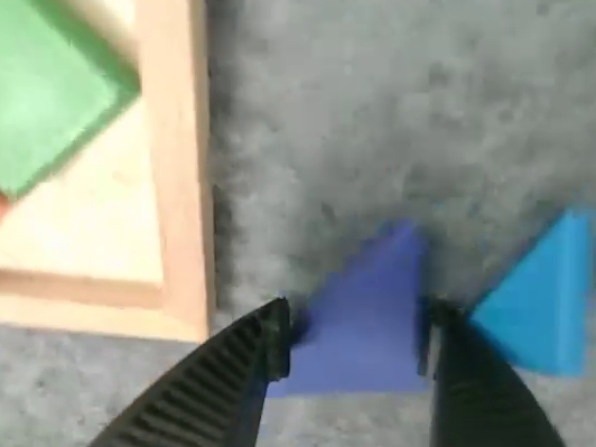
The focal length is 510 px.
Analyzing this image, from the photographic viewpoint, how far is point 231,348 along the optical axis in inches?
4.16

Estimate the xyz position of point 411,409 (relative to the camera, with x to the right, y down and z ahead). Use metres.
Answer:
(0.032, 0.052, 0.141)

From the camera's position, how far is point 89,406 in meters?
0.152

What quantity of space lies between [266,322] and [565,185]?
6.8 cm

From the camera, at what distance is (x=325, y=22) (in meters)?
0.090

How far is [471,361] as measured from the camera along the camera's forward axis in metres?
0.102

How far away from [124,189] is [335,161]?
0.044 m

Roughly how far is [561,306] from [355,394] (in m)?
0.062

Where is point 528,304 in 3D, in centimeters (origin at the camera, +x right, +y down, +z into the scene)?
(4.9, 1.7, 10.7)

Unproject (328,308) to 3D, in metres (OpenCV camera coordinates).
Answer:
(0.007, 0.020, 0.116)

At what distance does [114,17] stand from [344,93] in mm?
42

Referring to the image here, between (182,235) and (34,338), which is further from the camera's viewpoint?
(34,338)

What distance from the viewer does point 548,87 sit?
0.302ft

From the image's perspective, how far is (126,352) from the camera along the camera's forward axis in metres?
0.138

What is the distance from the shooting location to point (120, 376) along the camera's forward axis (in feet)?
0.472

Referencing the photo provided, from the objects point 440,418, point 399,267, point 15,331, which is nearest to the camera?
point 440,418

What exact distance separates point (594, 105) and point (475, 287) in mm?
46

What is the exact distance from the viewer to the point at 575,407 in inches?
5.28

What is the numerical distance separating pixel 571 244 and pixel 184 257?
0.079 m

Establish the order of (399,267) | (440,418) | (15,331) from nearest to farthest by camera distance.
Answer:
(440,418) < (399,267) < (15,331)

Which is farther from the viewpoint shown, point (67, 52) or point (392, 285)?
point (392, 285)

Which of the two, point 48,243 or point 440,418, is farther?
point 48,243

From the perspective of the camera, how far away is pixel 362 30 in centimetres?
9.0
